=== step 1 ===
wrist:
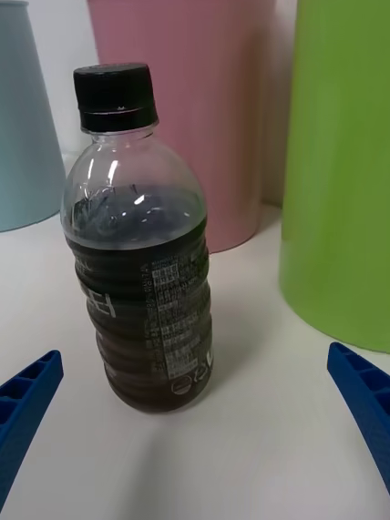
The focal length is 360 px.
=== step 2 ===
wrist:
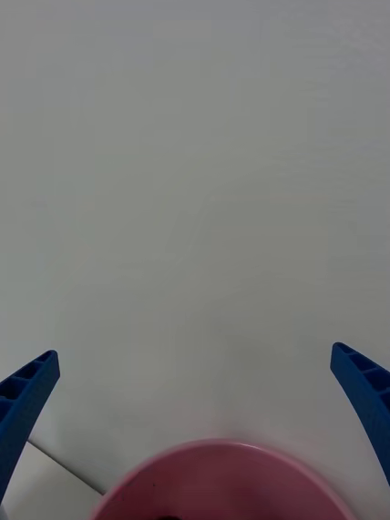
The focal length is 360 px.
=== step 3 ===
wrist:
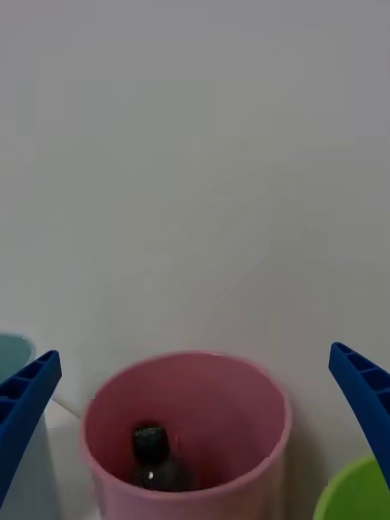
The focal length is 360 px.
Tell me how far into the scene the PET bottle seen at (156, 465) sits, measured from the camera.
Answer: From where the picture was taken, the PET bottle seen at (156, 465) is about 330 millimeters away.
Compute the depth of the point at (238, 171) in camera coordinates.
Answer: The estimated depth of the point at (238, 171) from the camera is 297 millimeters.
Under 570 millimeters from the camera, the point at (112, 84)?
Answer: yep
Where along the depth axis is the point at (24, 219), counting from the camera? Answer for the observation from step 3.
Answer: The point at (24, 219) lies at roughly 528 millimeters from the camera.
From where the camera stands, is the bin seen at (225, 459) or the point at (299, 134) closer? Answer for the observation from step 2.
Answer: Measured from the camera, the closer of the bin seen at (225, 459) and the point at (299, 134) is the point at (299, 134).
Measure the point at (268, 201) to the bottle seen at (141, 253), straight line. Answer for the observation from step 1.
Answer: In the real scene, the point at (268, 201) and the bottle seen at (141, 253) are separated by 325 millimeters, point to point.
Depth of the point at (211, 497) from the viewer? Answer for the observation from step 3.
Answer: Looking through the camera, the point at (211, 497) is about 215 millimeters away.
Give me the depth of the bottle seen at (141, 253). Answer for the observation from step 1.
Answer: The bottle seen at (141, 253) has a depth from the camera of 146 millimeters.
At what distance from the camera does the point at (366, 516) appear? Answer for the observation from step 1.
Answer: The point at (366, 516) has a depth from the camera of 165 millimeters.
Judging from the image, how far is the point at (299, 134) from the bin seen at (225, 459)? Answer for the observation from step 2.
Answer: The distance of the point at (299, 134) from the bin seen at (225, 459) is about 221 millimeters.
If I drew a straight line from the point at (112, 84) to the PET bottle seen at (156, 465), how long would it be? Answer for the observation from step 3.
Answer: Measured point to point, the point at (112, 84) and the PET bottle seen at (156, 465) are 372 millimeters apart.
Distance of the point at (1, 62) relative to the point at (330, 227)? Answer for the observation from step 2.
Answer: The distance from the point at (330, 227) to the point at (1, 62) is 252 millimeters.
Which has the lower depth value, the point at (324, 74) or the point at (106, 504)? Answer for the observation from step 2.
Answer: Between the point at (324, 74) and the point at (106, 504), the one more in the foreground is the point at (324, 74).
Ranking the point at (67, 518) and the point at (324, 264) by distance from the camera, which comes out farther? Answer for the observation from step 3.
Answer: Of the point at (67, 518) and the point at (324, 264), the more remote from the camera is the point at (67, 518).
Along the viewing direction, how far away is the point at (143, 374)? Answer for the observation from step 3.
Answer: Looking through the camera, the point at (143, 374) is about 348 millimeters away.
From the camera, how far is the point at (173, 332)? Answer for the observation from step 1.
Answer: The camera is separated from the point at (173, 332) by 178 millimeters.
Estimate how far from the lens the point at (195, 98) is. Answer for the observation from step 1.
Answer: Along the camera's viewing axis, the point at (195, 98) is 273 millimeters out.
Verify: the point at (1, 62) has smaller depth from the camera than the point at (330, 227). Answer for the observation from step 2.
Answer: nope
